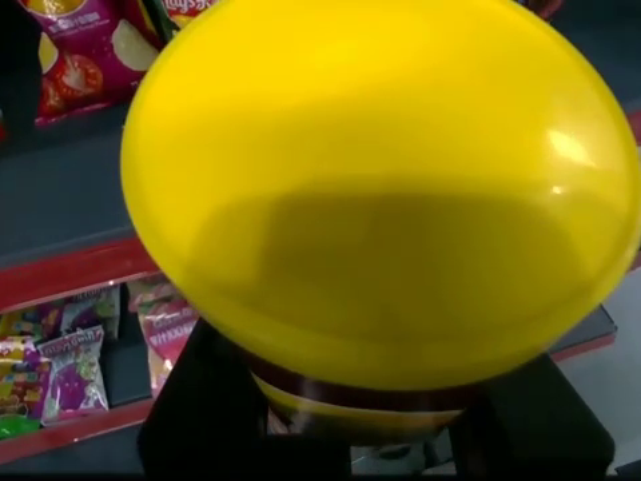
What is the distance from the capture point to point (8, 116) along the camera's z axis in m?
0.485

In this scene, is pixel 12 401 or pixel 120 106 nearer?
pixel 120 106

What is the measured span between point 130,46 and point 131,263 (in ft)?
0.739

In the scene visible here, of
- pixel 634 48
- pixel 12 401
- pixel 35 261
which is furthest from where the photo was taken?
pixel 12 401

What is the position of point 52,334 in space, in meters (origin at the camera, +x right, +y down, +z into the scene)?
(-0.468, 0.165, 0.755)

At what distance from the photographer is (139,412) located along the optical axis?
70.5 centimetres

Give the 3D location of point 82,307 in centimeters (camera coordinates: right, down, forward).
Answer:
(-43.6, 12.4, 79.3)

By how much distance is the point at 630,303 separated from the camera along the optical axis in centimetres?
128.6

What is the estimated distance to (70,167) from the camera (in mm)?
430

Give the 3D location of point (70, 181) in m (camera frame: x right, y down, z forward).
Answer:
(-0.240, -0.057, 0.418)

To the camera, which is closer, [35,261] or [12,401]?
[35,261]

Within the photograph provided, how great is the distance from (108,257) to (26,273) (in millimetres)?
70

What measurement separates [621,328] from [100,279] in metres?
1.377

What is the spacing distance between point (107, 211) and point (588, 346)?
1224mm

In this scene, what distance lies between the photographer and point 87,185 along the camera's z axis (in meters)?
0.413

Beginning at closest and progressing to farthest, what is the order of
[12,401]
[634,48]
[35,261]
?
[35,261] → [634,48] → [12,401]

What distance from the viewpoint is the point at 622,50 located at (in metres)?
0.483

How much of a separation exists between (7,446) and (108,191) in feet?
1.750

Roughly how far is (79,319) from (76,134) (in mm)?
440

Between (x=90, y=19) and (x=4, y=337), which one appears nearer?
(x=90, y=19)

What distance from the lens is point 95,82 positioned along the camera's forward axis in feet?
1.465

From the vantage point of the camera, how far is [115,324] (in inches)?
30.10

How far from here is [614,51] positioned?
1.580 feet
